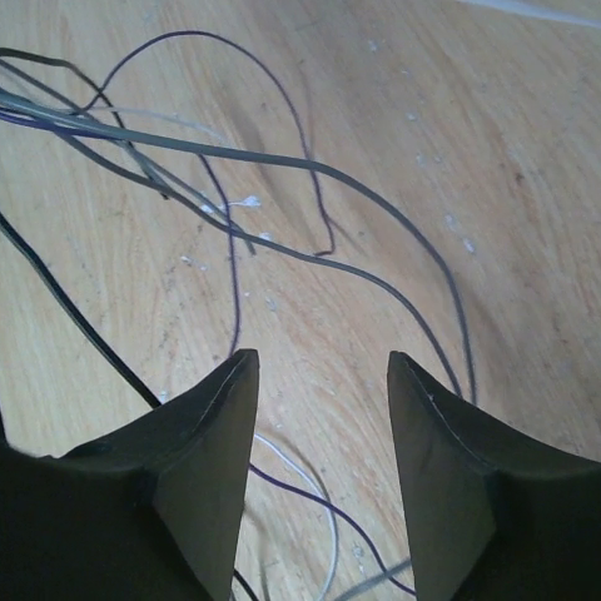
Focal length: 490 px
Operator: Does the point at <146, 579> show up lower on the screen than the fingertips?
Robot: Yes
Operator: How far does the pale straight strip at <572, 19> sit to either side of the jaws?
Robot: Right: 12.4 centimetres
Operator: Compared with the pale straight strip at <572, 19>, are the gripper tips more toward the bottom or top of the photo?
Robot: Bottom
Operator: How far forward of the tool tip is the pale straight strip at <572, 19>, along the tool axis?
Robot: Around 18.5 centimetres
